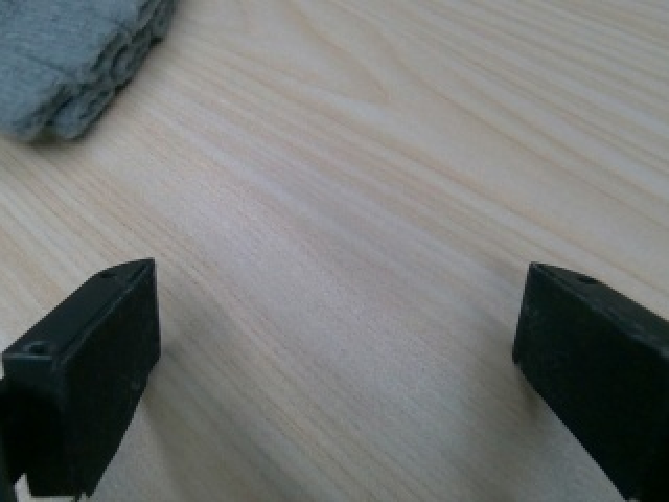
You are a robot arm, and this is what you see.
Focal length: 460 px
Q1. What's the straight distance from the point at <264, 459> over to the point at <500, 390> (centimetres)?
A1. Around 5.4 cm.

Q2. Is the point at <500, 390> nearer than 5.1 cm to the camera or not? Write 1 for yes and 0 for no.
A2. 0

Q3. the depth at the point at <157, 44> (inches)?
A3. The camera is 5.9 in from the point at <157, 44>.

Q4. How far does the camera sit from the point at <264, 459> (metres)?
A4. Looks like 0.093 m.

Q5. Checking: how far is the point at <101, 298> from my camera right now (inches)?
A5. Depth: 2.7 in.

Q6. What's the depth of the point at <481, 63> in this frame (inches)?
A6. Looks like 6.1 in.

